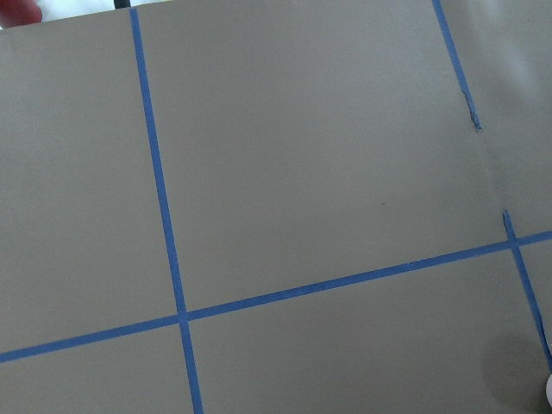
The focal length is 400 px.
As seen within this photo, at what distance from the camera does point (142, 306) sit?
17.91 inches

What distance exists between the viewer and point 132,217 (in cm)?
47.4

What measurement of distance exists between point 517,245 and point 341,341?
0.243 meters

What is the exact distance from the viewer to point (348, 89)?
513 millimetres

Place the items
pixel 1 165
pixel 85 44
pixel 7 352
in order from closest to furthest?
pixel 7 352 → pixel 1 165 → pixel 85 44

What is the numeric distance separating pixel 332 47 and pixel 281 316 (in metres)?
0.347

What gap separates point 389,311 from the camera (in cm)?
46.3

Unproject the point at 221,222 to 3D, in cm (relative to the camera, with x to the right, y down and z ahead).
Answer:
(-6.6, 1.5, 47.6)

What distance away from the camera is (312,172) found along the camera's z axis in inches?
19.33

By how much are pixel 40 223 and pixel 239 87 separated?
11.39 inches

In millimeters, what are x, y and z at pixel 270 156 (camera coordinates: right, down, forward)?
(-7, -65, 493)

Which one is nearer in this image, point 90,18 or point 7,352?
point 7,352

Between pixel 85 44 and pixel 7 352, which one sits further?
pixel 85 44

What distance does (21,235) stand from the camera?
18.33 inches

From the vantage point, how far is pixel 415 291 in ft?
1.536

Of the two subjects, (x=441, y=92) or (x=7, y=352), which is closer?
(x=7, y=352)

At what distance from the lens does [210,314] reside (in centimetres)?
45.6

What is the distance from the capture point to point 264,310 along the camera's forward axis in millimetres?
458

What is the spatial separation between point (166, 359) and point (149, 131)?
0.883 feet

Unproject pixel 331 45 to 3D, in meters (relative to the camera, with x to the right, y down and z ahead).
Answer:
(0.072, -0.214, 0.524)

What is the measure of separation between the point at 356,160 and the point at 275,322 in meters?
0.217

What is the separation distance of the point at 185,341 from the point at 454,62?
1.585 ft

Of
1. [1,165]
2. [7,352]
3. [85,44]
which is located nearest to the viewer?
[7,352]
